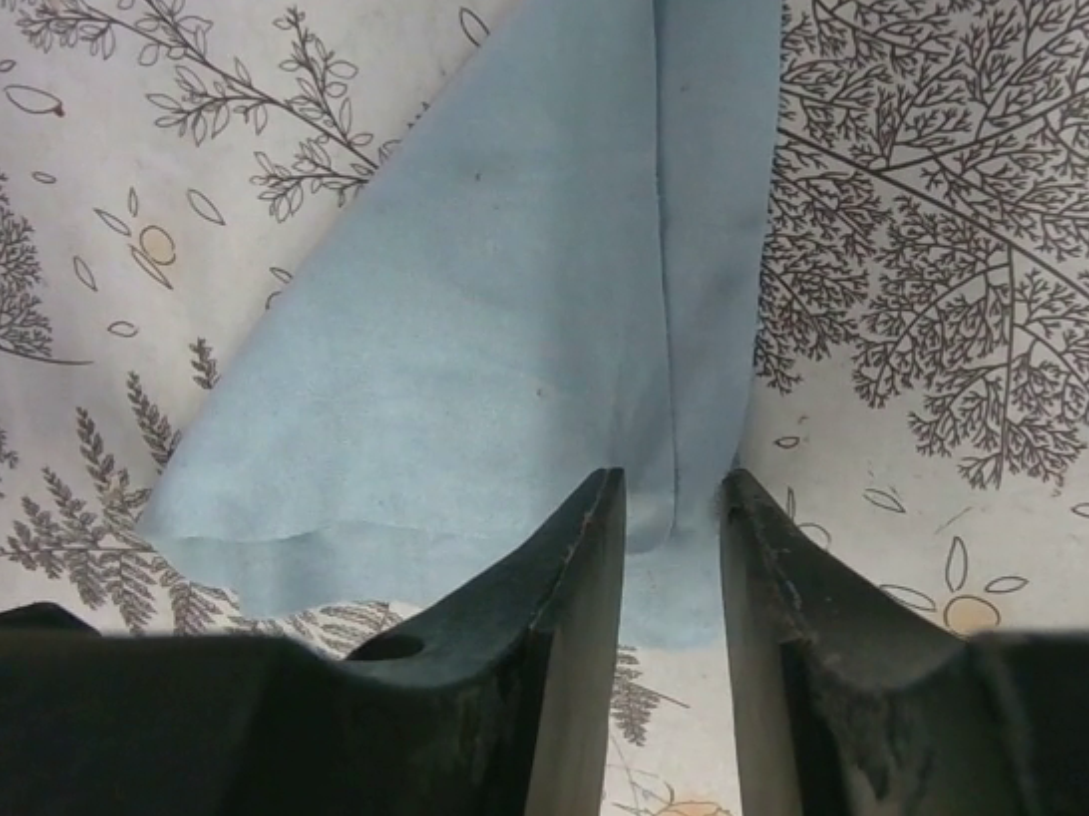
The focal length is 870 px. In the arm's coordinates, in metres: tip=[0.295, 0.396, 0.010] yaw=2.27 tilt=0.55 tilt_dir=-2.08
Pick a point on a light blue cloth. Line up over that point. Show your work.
Light blue cloth: pixel (499, 348)
Where the gripper would land: (673, 481)
Error right in the picture ≈ -0.032 m
Error up in the picture ≈ 0.023 m
Picture right, in the arm's axes = (cos(yaw), sin(yaw)) = (cos(2.27), sin(2.27)) = (-0.644, 0.765)
Picture up, in the arm's axes = (-sin(yaw), cos(yaw)) = (-0.765, -0.644)
Move = error right × picture right + error up × picture up = -0.032 × (-0.644, 0.765) + 0.023 × (-0.765, -0.644) = (0.003, -0.039) m
Goal = tip + move = (0.295, 0.396) + (0.003, -0.039) = (0.298, 0.357) m
Distance to move = √(0.003² + (-0.039)²) = 0.039 m
Already lined up (within 0.02 m)? 0.039 ≥ 0.02, so no
